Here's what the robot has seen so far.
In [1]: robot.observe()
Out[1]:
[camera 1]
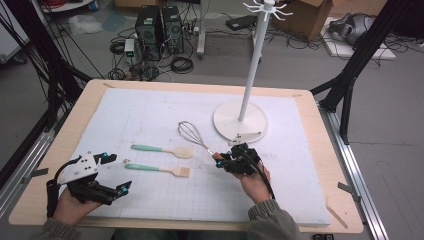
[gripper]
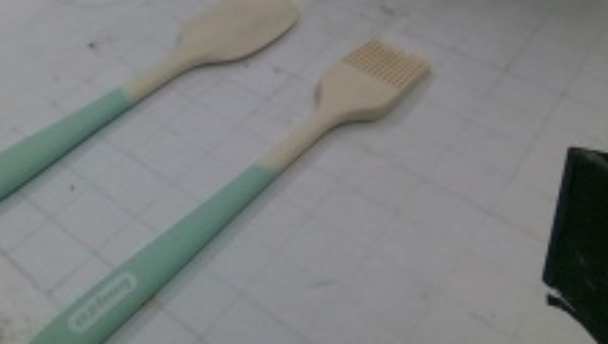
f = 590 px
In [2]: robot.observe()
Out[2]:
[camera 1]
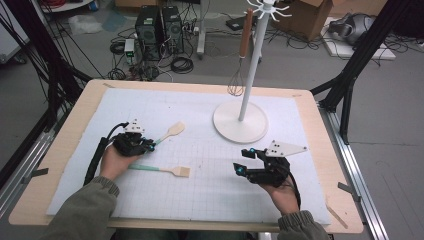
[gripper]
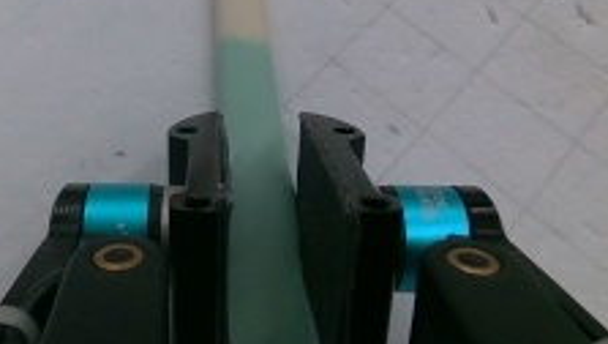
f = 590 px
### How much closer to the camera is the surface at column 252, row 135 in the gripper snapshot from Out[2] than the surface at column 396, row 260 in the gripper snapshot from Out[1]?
10.1 centimetres.

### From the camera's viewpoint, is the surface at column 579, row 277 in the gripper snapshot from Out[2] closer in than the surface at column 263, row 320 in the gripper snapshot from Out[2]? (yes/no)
No.

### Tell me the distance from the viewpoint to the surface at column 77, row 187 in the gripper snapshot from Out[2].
7.6 centimetres.

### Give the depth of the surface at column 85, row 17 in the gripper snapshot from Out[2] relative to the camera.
12.3 centimetres.

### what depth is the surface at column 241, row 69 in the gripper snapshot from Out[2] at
11.8 centimetres.

